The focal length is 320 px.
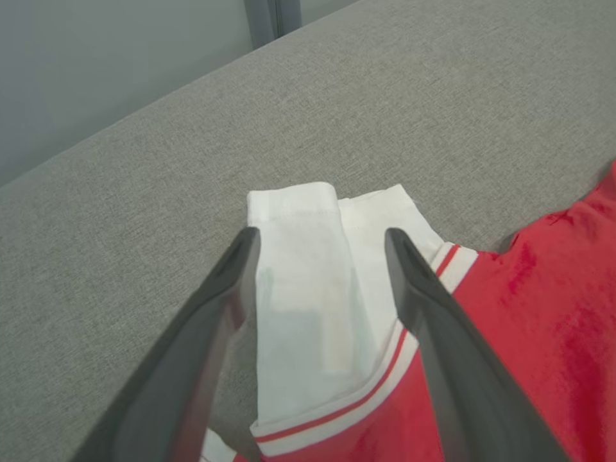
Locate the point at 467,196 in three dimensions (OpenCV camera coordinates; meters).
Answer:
(0.108, -0.023, 0.209)

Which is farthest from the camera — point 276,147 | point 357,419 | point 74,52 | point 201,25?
point 201,25

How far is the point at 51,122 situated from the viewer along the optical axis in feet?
1.508

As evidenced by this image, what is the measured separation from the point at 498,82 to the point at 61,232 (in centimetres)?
34.0

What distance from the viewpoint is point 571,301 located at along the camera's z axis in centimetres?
17.7

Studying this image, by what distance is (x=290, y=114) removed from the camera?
0.235m

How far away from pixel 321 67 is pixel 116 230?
19.7 cm

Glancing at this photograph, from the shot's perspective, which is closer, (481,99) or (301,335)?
(301,335)

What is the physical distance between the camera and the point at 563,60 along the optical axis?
0.252 metres

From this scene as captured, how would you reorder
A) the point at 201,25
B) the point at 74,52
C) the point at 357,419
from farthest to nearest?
the point at 201,25, the point at 74,52, the point at 357,419

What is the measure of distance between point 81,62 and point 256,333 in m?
0.470

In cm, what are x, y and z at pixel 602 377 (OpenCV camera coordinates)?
(16.1, 8.1, 16.5)

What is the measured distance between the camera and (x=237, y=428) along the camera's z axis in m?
0.167

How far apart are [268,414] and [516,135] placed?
0.248m

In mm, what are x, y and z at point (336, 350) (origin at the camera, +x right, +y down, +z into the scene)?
(15, 63, 167)

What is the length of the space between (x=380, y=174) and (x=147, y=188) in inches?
6.30

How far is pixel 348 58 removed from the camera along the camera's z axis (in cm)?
25.6

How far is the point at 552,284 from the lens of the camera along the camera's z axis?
7.13 inches

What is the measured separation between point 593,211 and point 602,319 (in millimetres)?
66

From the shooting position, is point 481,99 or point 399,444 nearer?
point 399,444

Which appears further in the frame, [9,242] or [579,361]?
[9,242]

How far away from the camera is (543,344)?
17.3cm

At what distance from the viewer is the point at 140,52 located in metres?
0.455
